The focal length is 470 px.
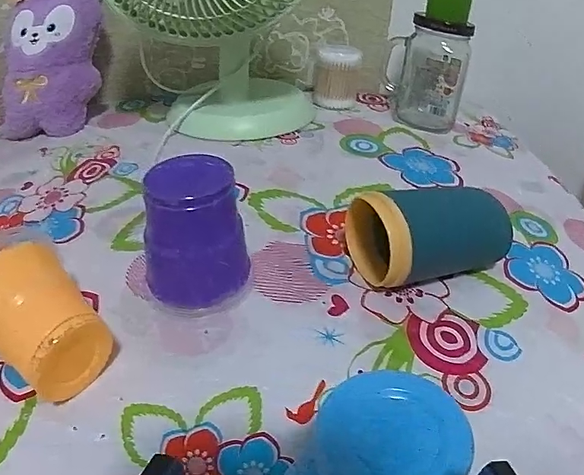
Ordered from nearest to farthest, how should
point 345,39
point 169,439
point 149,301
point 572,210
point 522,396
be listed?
point 169,439
point 522,396
point 149,301
point 572,210
point 345,39

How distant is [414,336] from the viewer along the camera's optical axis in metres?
0.275

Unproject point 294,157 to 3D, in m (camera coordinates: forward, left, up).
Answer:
(0.463, -0.002, 0.080)

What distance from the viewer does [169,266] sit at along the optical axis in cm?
26.6

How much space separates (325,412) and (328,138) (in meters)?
0.403

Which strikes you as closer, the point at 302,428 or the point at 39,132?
the point at 302,428

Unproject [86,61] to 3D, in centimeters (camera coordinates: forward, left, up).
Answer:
(51.4, 25.3, 22.9)

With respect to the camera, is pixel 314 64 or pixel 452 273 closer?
pixel 452 273

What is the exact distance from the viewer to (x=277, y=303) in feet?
0.967

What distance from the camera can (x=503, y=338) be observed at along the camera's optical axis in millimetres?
276

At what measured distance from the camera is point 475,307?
0.300 m

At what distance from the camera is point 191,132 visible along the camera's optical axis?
50.4 centimetres

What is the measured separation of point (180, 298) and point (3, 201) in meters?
0.268

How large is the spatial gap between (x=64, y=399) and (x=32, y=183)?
0.291 meters

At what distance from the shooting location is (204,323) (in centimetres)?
28.0

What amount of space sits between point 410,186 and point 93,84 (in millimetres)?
394

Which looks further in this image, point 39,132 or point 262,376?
point 39,132

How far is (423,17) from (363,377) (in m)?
0.470

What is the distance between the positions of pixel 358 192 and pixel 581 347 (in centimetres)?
22.9

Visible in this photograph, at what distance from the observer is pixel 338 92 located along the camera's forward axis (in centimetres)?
58.2

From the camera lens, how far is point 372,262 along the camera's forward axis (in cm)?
32.4

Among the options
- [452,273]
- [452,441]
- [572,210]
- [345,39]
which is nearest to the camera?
[452,441]

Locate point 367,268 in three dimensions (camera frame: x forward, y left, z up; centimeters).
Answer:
(32.1, -5.2, -2.1)
